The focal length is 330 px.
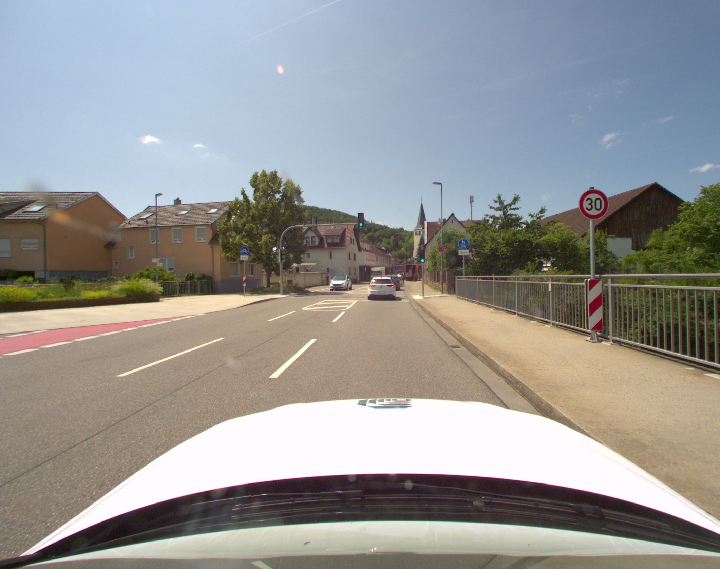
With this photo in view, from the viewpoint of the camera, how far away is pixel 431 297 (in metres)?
21.1

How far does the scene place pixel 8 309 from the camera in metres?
13.8

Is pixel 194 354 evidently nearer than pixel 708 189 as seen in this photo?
Yes

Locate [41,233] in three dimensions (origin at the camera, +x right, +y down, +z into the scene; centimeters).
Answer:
(-2779, -447, 3062)

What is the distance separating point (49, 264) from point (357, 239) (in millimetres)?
47330

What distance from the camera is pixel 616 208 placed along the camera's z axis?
30174 millimetres

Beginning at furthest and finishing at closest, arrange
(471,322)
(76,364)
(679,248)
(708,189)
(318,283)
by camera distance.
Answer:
(318,283) > (679,248) > (708,189) > (471,322) > (76,364)

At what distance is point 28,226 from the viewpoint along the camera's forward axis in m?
30.6

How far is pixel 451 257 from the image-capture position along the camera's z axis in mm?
25230

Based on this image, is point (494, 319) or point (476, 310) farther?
point (476, 310)

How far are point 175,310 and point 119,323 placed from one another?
12.7ft

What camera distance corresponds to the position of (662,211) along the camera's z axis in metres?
29.7

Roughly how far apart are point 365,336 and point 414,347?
183 cm

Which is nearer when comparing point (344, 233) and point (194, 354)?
point (194, 354)

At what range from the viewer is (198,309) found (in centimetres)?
1550

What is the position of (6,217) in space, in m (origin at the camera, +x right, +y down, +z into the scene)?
(-30.47, -5.80, 30.39)

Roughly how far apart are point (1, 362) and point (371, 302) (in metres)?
14.7

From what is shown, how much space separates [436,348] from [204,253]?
1222 inches

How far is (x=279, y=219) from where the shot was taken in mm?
27505

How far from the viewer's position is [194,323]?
1089cm

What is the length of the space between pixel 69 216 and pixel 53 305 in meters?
23.9

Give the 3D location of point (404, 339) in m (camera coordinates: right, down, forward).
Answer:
(1.12, 1.31, 7.99)

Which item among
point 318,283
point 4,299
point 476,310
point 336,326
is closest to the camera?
point 336,326
